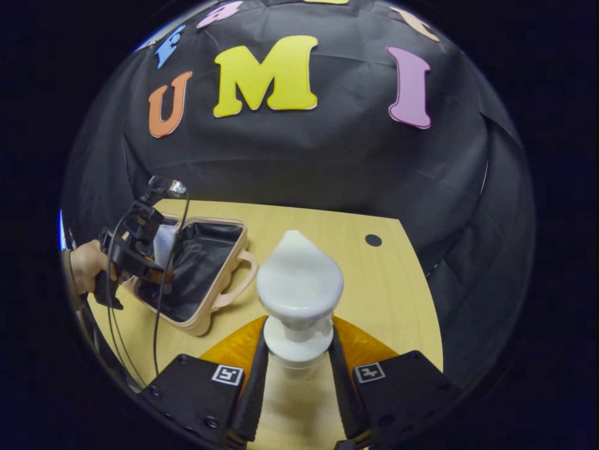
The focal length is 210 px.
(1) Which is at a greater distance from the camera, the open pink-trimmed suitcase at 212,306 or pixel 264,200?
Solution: For the open pink-trimmed suitcase at 212,306 versus pixel 264,200, the deeper object is pixel 264,200.
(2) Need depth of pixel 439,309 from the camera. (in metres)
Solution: The camera is separated from pixel 439,309 by 0.919 m.
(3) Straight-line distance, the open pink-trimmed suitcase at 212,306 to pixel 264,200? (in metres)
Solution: The real-world distance between the open pink-trimmed suitcase at 212,306 and pixel 264,200 is approximately 0.504 m.
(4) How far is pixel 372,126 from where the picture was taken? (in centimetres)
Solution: From where the picture was taken, pixel 372,126 is about 55.4 cm away.
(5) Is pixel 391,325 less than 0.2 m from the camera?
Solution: no
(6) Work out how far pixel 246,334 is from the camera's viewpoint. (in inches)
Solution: From where the picture was taken, pixel 246,334 is about 4.1 in away.
